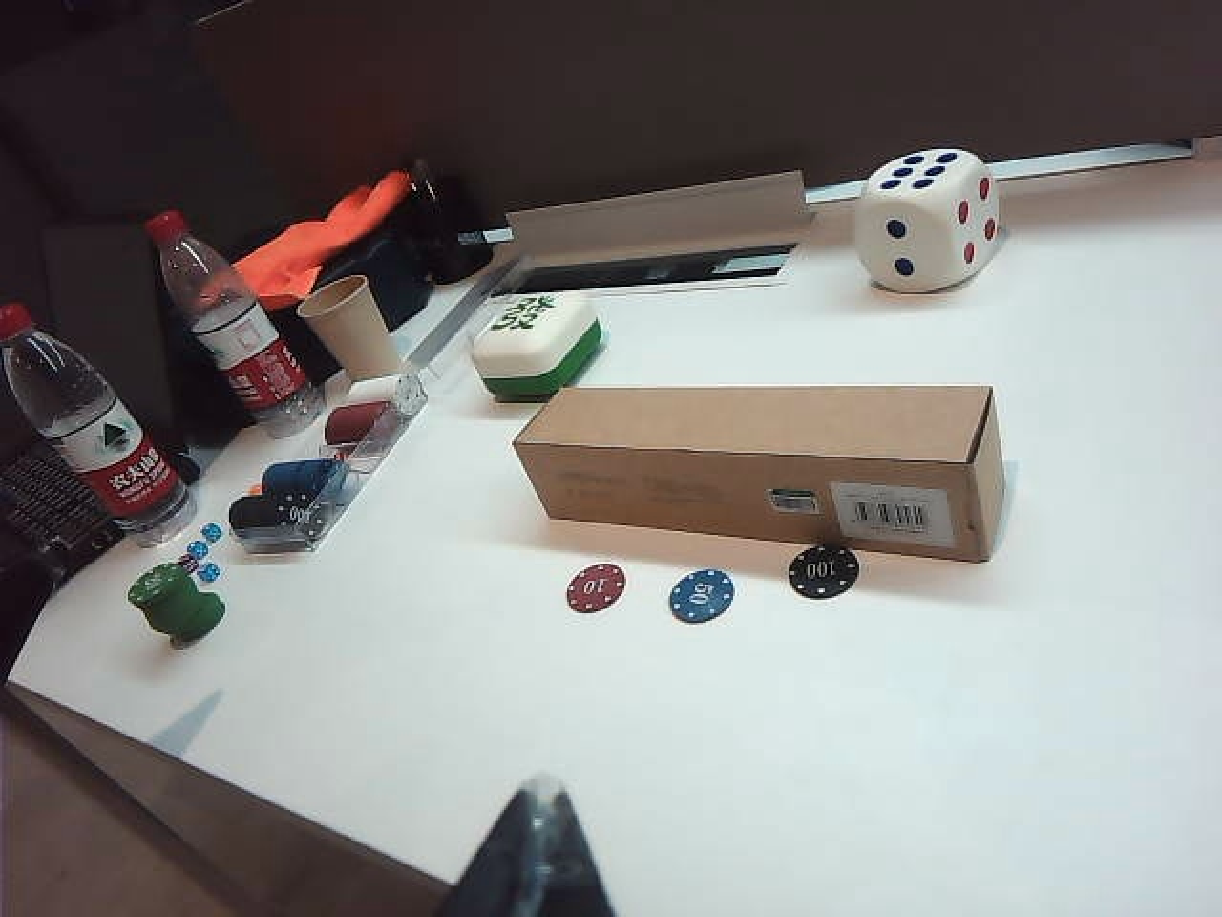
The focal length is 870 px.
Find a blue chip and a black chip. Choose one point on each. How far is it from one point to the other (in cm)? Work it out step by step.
Blue chip: at (701, 593), depth ≈ 50.1 cm
Black chip: at (821, 572), depth ≈ 48.2 cm
Difference across the image ≈ 6.7 cm
Depth difference = 50.1 − 48.2 = 1.9 cm
Straight-line distance = √(difference across the image² + depth difference²) = √(6.7² + 1.9²) = 7.0 cm
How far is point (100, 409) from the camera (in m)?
0.728
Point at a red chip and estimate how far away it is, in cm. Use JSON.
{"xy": [596, 587], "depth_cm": 53.8}
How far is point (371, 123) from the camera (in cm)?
104.9
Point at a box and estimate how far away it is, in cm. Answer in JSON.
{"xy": [881, 467], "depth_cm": 44.2}
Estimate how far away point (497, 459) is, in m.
0.700
